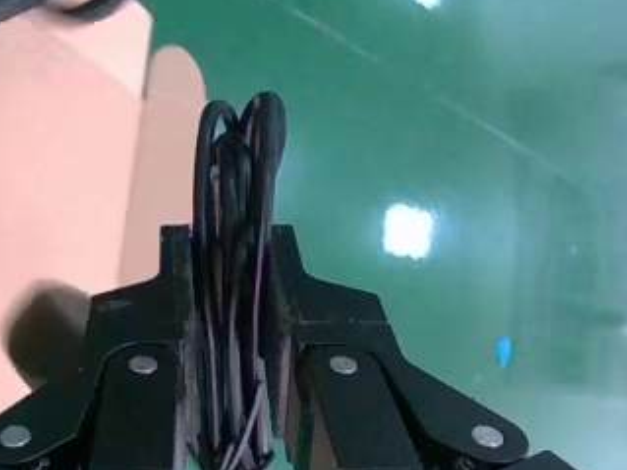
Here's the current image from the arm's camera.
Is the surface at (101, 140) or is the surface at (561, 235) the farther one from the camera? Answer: surface at (561, 235)
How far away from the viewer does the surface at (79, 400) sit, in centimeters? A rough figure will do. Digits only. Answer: 10
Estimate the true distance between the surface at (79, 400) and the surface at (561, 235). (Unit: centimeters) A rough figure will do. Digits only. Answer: 250
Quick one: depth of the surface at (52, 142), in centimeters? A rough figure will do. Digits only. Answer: 48
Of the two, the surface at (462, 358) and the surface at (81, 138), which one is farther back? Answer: surface at (462, 358)
